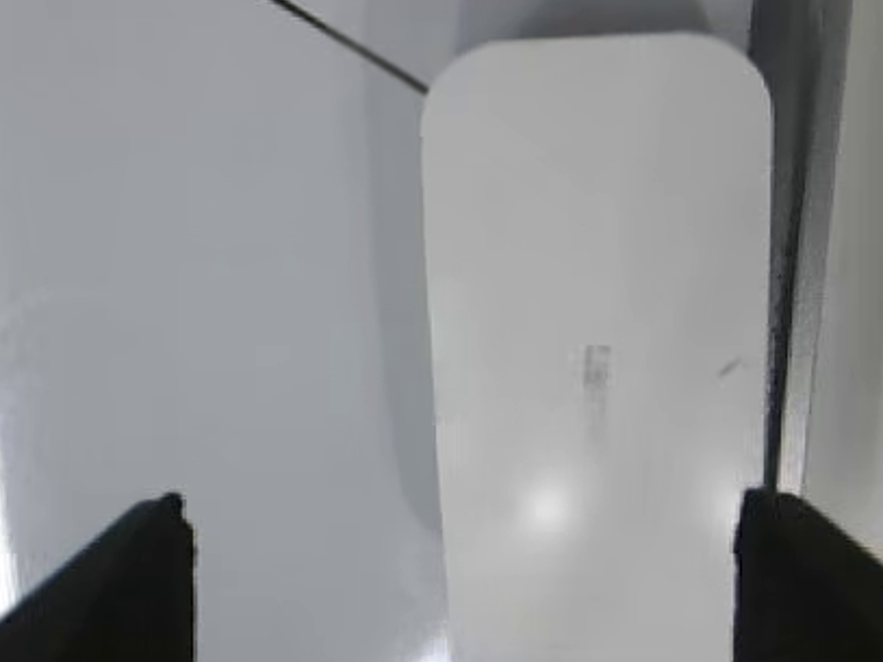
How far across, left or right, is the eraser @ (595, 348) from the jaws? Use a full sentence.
With respect to the gripper tips, the lateral displacement of the eraser @ (595, 348) is 27 mm right.

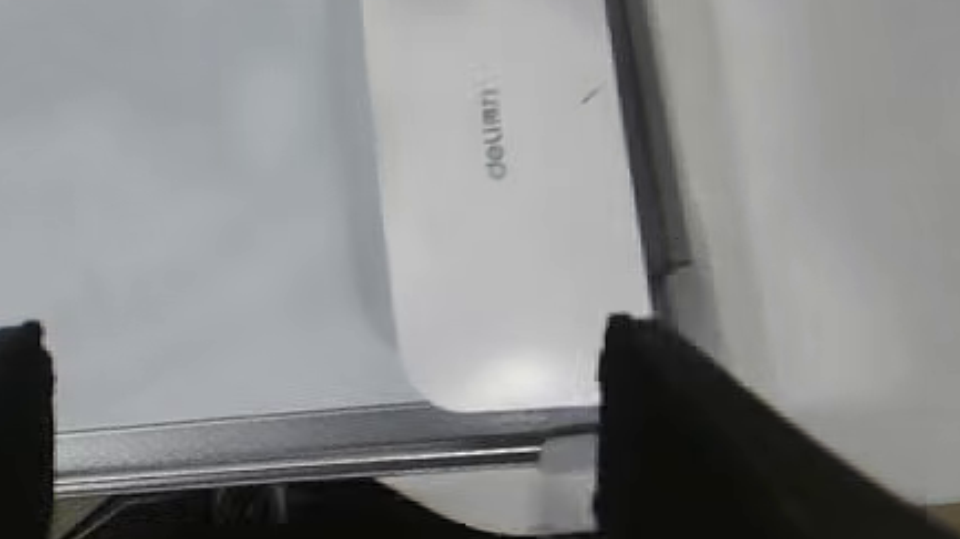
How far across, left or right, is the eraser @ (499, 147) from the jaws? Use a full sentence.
With respect to the gripper tips, the lateral displacement of the eraser @ (499, 147) is 47 mm right.

